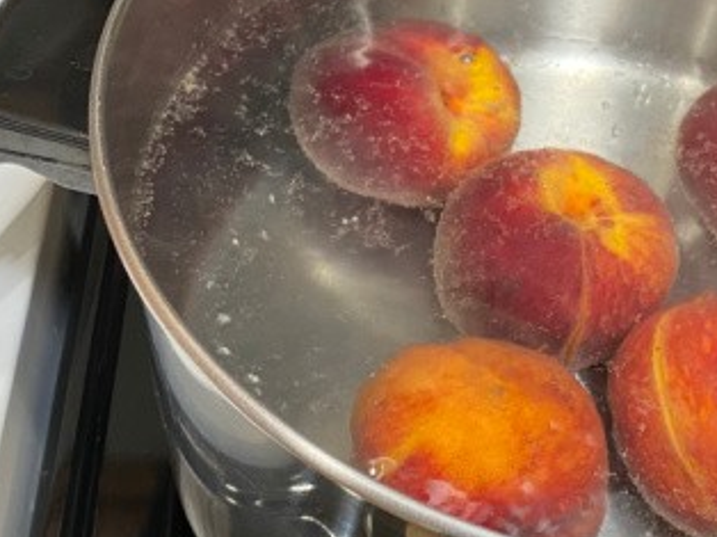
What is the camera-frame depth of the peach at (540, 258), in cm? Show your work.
Opposite edges: (431, 258), (679, 258)
True size across the view ≈ 8.6 cm
Size in the image = 679 - 431 = 248 px
Focal length ≈ 1300 px
Distance = focal length * true size / size in the image = 1300 * 8.6 / 248 = 45.1 cm
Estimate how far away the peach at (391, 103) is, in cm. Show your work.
Opposite edges: (288, 114), (521, 114)
True size across the view ≈ 9.2 cm
Size in the image = 521 - 288 = 233 px
Distance = focal length * true size / size in the image = 1300 * 9.2 / 233 = 51.3 cm
